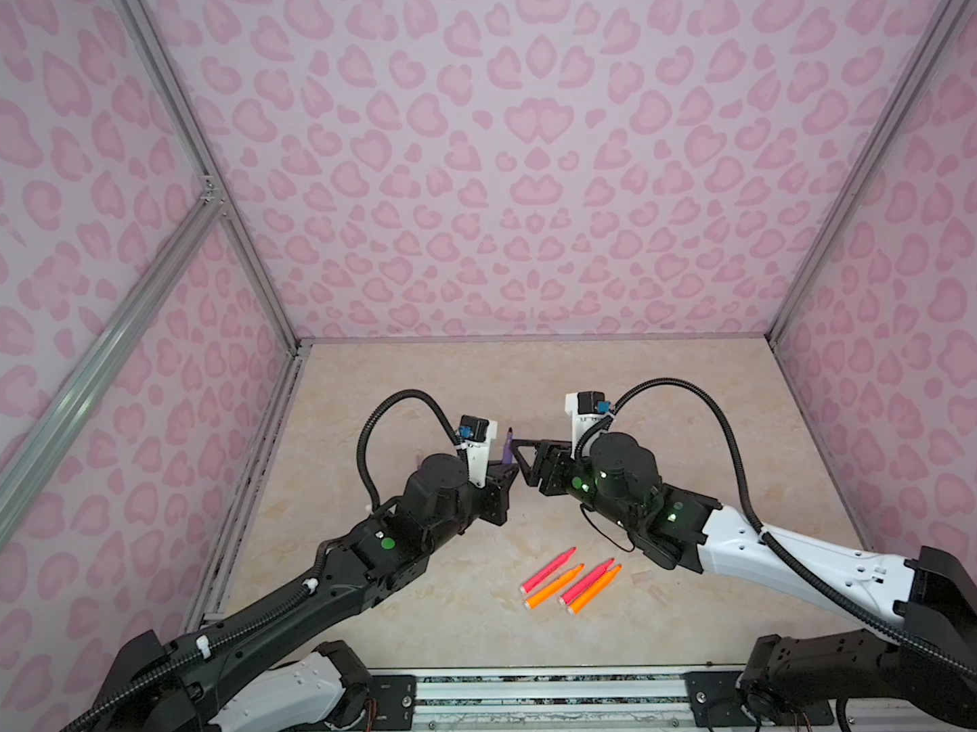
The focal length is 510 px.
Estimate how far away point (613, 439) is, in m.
0.589
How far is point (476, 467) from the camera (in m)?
0.673
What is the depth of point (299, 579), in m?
0.511
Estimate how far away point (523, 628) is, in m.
0.819
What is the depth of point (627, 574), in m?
0.868
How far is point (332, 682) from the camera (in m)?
0.617
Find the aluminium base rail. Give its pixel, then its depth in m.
(483, 716), 0.739 m
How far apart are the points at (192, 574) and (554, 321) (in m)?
0.898
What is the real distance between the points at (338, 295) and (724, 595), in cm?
99.2
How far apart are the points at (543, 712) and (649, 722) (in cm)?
15.4
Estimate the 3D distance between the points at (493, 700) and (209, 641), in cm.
48.4
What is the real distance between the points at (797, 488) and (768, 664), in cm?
43.5
